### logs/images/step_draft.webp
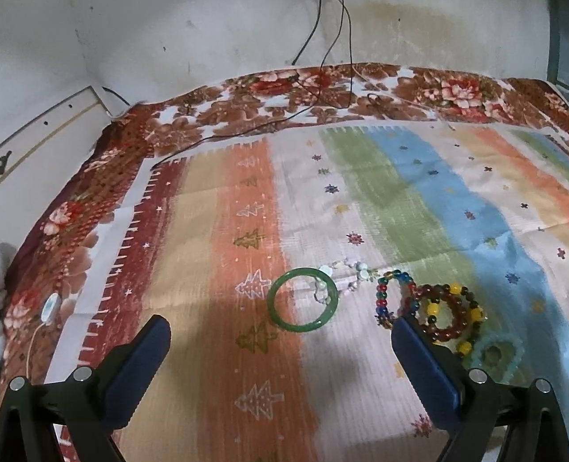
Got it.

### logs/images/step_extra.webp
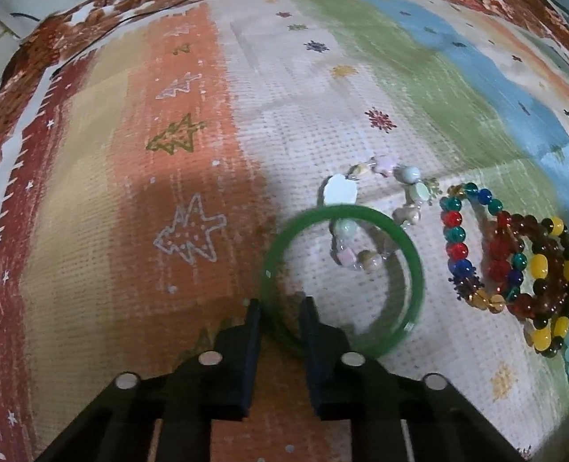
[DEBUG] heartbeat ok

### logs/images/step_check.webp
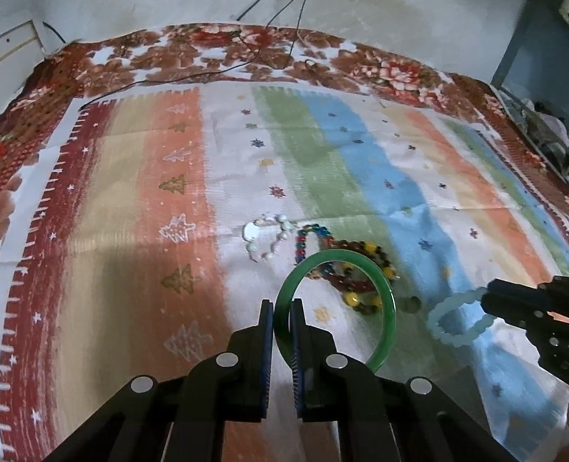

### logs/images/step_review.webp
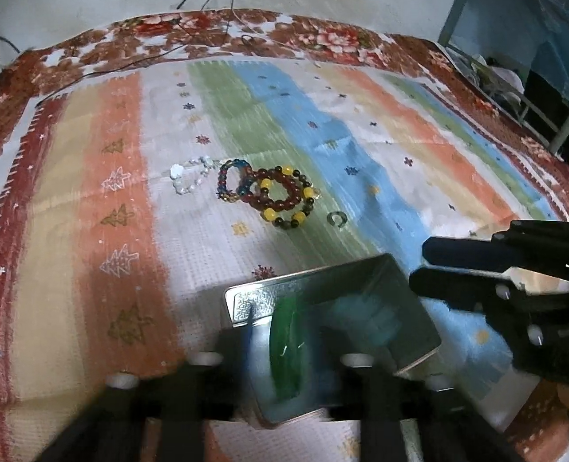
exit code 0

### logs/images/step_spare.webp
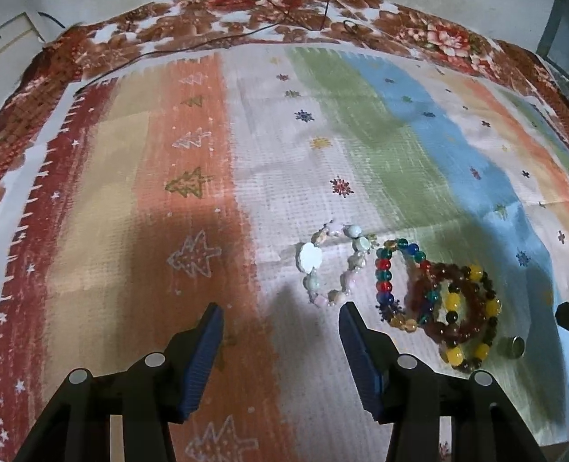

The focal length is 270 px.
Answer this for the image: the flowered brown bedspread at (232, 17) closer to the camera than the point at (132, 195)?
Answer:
No.
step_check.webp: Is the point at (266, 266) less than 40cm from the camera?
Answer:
Yes.
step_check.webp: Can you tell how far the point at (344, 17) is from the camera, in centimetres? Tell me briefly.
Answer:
Depth: 80cm.
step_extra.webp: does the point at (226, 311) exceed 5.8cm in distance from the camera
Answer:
Yes.
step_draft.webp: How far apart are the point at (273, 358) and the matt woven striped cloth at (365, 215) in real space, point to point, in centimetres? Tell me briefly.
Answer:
About 23cm, straight-line.
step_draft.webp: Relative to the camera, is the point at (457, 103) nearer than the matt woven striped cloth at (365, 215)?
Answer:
No.
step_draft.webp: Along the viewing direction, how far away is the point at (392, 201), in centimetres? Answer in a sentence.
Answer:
The camera is 39cm from the point at (392, 201).
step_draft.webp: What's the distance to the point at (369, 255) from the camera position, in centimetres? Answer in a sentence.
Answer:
The depth is 32cm.
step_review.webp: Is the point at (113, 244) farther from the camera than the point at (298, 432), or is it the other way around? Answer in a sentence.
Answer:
That's the point at (113, 244).
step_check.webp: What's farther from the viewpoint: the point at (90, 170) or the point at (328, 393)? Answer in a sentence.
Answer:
The point at (90, 170) is further away.
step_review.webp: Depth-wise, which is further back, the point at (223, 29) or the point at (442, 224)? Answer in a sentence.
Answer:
It's the point at (223, 29).
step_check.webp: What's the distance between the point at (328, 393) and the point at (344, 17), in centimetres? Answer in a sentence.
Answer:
It's about 116cm.
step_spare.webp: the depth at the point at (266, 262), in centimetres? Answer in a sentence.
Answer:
It's 19cm away.
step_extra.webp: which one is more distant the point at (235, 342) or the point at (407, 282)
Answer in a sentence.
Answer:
The point at (407, 282) is the more distant one.
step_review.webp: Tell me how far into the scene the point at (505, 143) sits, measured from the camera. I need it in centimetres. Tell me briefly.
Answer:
71cm from the camera.
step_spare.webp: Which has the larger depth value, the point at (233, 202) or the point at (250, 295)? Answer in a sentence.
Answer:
That's the point at (233, 202).
